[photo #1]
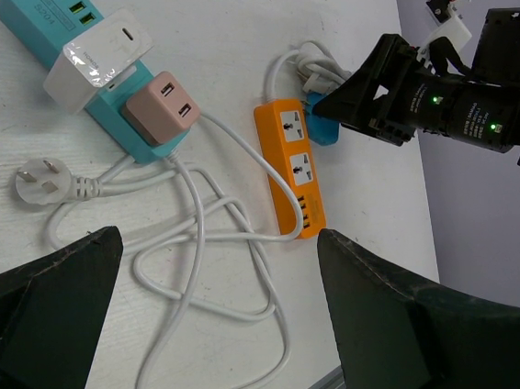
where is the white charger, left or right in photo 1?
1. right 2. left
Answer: 2
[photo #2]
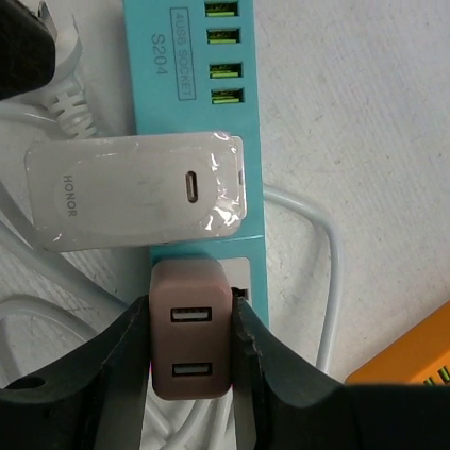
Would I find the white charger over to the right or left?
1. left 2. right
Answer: 1
